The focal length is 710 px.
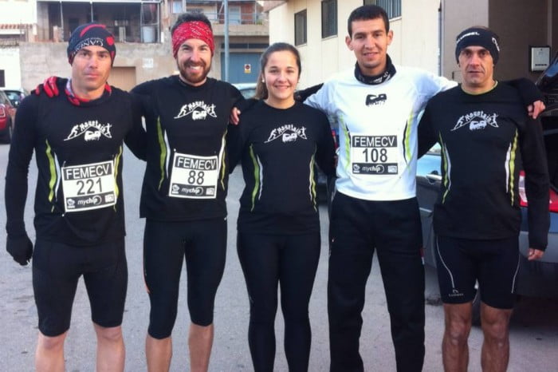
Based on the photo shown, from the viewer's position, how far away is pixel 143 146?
414cm

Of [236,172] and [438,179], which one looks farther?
[236,172]

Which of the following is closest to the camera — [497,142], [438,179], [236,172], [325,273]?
[497,142]

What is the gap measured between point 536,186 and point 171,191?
2.04m

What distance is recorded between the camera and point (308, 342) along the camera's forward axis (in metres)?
4.21

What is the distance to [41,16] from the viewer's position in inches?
1891

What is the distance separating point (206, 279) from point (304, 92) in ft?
4.60

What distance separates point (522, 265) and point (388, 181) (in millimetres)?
1359

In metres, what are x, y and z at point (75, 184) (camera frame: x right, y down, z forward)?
(-1.05, -0.01, 3.67)

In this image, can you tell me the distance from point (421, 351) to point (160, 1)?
1842 inches

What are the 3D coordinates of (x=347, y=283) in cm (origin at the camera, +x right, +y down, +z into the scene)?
(41, 58, 424)

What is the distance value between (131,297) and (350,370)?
266 centimetres

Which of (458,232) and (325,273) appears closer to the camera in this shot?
(458,232)

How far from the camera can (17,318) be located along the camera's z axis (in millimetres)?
5848

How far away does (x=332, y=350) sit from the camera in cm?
438

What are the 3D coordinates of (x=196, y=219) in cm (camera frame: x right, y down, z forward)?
(-47, 19, 402)

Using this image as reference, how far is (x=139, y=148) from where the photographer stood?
4.14 meters

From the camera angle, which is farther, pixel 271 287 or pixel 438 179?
pixel 438 179

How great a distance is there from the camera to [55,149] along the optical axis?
3.63 metres

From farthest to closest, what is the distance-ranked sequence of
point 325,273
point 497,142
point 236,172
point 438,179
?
1. point 236,172
2. point 325,273
3. point 438,179
4. point 497,142

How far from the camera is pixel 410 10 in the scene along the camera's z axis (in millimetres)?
15828

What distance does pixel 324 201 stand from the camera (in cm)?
1084

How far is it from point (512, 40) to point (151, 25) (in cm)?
4092
